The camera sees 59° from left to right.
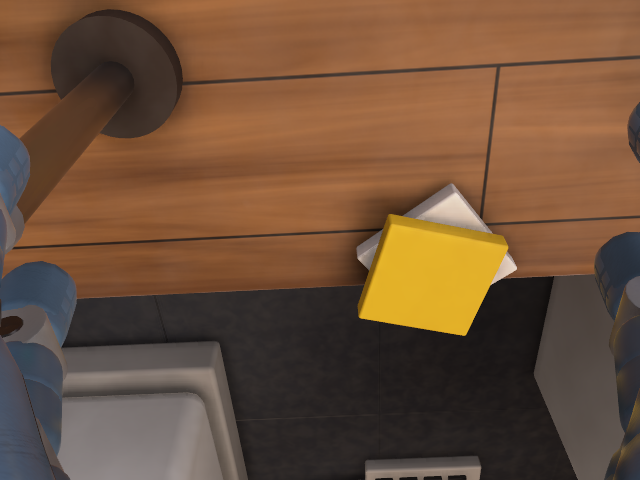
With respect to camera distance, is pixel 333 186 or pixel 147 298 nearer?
pixel 333 186

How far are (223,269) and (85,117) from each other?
0.194 m

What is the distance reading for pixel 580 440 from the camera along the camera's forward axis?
53.34 inches

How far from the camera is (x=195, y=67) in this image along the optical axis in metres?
0.362

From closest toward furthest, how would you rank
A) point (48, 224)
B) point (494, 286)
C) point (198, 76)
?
point (198, 76) → point (48, 224) → point (494, 286)

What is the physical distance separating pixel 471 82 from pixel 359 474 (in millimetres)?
1823

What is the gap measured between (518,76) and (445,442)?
1700 mm

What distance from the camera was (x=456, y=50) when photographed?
357mm

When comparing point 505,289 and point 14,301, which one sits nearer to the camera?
point 14,301

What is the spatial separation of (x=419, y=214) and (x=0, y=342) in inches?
14.03

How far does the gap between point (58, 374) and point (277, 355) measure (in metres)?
1.549

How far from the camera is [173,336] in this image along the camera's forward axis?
5.231ft

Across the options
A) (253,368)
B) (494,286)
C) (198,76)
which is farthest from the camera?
(253,368)

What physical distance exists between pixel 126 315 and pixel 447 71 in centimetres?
137.1

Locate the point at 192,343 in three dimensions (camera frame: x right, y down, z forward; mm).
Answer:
(-357, 289, 1587)

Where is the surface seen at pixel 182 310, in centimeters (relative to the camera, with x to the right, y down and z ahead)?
(-37.4, 19.2, 154.2)

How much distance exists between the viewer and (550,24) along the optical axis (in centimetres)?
34.9

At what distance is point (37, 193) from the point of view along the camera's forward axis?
0.228 meters

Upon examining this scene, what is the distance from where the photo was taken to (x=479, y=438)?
184.5 cm

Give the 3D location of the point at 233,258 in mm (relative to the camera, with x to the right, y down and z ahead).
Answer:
(-68, 14, 445)

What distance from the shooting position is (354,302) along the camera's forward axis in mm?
1529

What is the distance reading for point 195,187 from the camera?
0.410 meters

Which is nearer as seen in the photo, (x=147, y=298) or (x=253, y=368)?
(x=147, y=298)
